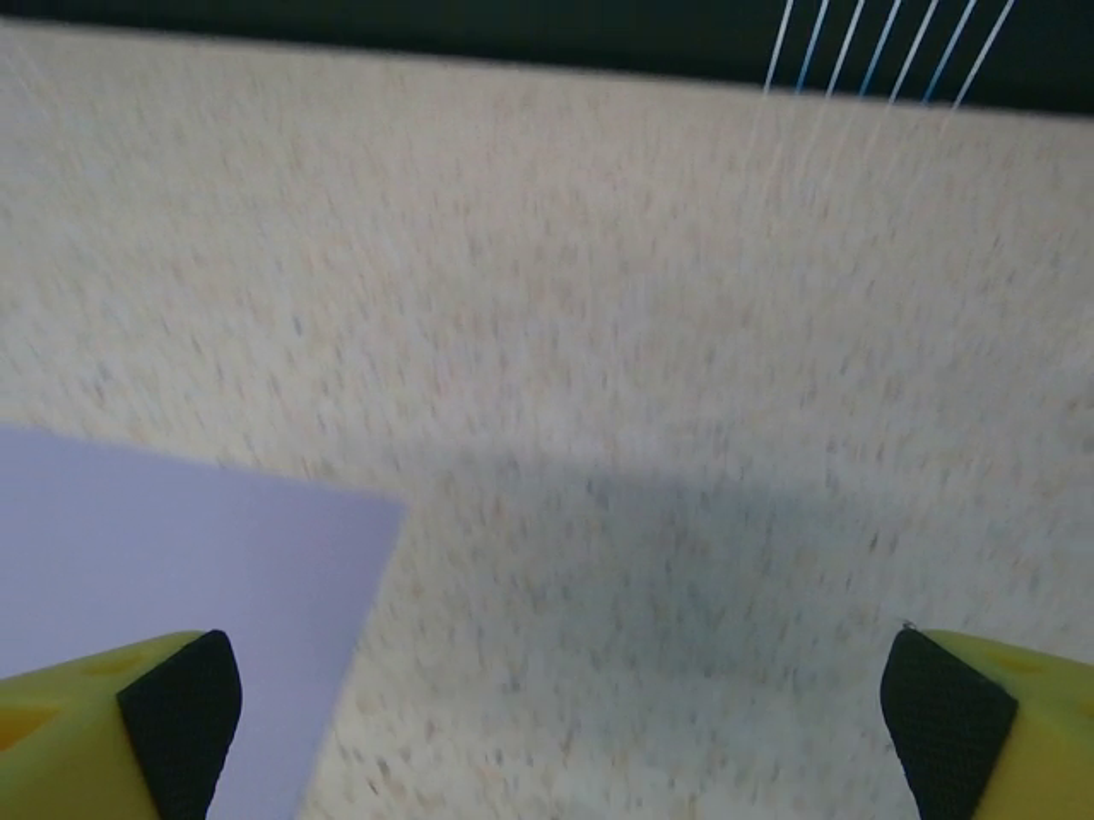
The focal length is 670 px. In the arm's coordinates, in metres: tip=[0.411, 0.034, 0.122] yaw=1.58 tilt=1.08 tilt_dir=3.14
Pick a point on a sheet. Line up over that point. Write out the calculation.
Sheet: pixel (171, 564)
Where the gripper would land: (550, 781)
Error right in the image ≈ -0.127 m
Error up in the image ≈ 0.064 m
Image right, in the arm's axes = (cos(yaw), sin(yaw)) = (cos(1.58), sin(1.58)) = (-0.009, 1.000)
Image up, in the arm's axes = (-sin(yaw), cos(yaw)) = (-1.000, -0.009)
Move = error right · image right + error up · image up = -0.127 · (-0.009, 1.000) + 0.064 · (-1.000, -0.009) = (-0.063, -0.128) m
Target = tip + move = (0.411, 0.034) + (-0.063, -0.128) = (0.348, -0.094) m
Length of the move = √((-0.063)² + (-0.128)²) = 0.143 m
Lined up before the move (within 0.02 m)? 0.143 ≥ 0.02, so no
